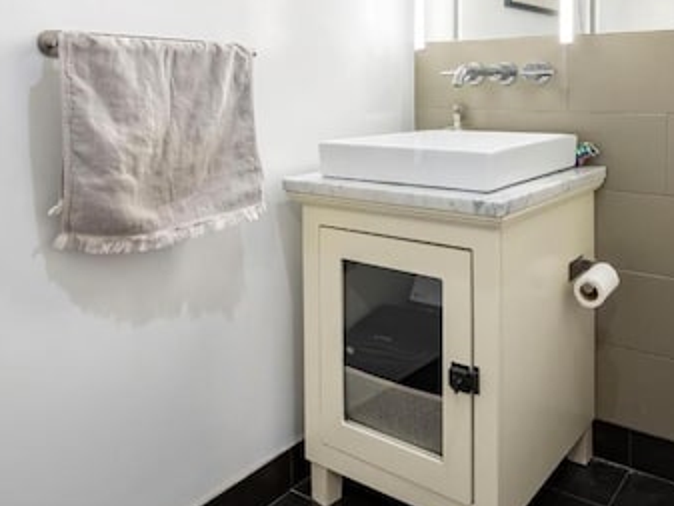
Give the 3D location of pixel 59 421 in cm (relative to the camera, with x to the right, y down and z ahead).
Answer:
(-48, 29, 132)

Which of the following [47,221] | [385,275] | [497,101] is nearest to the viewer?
[47,221]

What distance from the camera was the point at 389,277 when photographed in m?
1.46

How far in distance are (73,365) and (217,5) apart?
0.76m

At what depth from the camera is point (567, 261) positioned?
1.52 meters

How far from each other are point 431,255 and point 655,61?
0.76 m

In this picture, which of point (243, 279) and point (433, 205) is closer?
point (433, 205)

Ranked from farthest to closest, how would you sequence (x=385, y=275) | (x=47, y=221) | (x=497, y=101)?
(x=497, y=101) → (x=385, y=275) → (x=47, y=221)

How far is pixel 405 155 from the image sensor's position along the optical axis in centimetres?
138

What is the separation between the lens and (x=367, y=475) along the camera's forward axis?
1.57 m

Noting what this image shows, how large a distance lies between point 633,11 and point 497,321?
3.09ft

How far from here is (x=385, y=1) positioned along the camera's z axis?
183 centimetres

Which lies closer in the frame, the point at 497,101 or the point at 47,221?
the point at 47,221

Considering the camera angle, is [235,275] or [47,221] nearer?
[47,221]

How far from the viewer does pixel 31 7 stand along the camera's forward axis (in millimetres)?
1160

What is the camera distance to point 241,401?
1632mm

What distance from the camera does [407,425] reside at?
1.51 metres

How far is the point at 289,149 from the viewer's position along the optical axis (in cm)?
162

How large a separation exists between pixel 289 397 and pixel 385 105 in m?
0.84

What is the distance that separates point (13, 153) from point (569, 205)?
1.13 meters

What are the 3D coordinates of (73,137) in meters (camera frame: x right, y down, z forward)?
(-0.43, -0.20, 1.16)

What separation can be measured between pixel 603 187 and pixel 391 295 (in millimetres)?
642

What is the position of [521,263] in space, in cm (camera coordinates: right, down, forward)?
(38, 2, 132)
